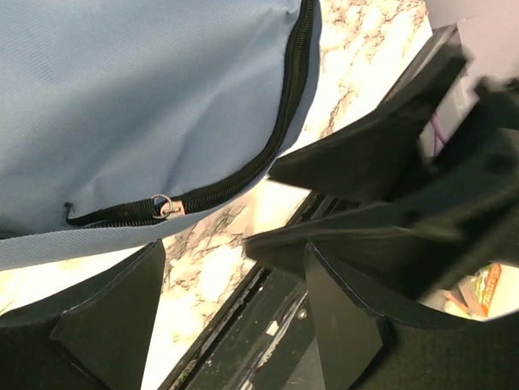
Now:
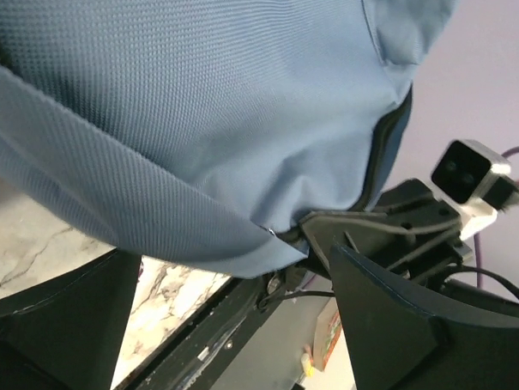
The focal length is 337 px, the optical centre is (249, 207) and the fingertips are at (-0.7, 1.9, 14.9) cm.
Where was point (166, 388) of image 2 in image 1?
[239, 366]
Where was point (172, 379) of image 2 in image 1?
[242, 357]
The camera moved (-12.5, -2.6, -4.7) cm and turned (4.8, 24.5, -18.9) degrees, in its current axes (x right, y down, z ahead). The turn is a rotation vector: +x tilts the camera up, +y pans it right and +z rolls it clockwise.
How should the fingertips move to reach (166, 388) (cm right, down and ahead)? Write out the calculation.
Match in image 1: (239, 366)
Lens distortion: small
Without the rotation = (239, 366) rotated by (-4.8, -24.5, 18.9) degrees = (10, 389)
Disparity in x = 10 - 166 = -156 px
Pixels from centre = 10 - 249 = -239 px
Depth = (focal length * move right - pixels from centre * move ahead) / disparity = (337 * (-12.5) - (-239) * (-4.7)) / (-156) = (-4212.5 - 1123.3) / (-156) = -5335.8 / (-156) = 34.2 cm
Right of the camera = (x - centre x) * depth / focal length = (166 - 249) * 34.2 / 337 = -8.4 cm
Down from the camera = (y - centre y) * depth / focal length = (388 - 207) * 34.2 / 337 = 18.4 cm
Offset = (right, down, depth) - fingertips = (-8.4, 18.4, 34.2) - (-0.7, 1.9, 14.9) = (-7.7, 16.5, 19.3) cm
Would closing now pinch that exact spot? no
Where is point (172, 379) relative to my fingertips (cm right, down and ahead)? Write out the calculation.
Match in image 1: (242, 357)
Lens distortion: small
Without the rotation = (242, 357) rotated by (-4.8, -24.5, 18.9) degrees = (19, 378)
Disparity in x = 19 - 172 = -153 px
Pixels from centre = 19 - 249 = -230 px
Depth = (focal length * move right - pixels from centre * move ahead) / disparity = (337 * (-12.5) - (-230) * (-4.7)) / (-153) = (-4212.5 - 1081) / (-153) = -5293.5 / (-153) = 34.6 cm
Right of the camera = (x - centre x) * depth / focal length = (172 - 249) * 34.6 / 337 = -7.9 cm
Down from the camera = (y - centre y) * depth / focal length = (379 - 207) * 34.6 / 337 = 17.7 cm
Offset = (right, down, depth) - fingertips = (-7.9, 17.7, 34.6) - (-0.7, 1.9, 14.9) = (-7.2, 15.8, 19.7) cm
Would closing now pinch that exact spot? no
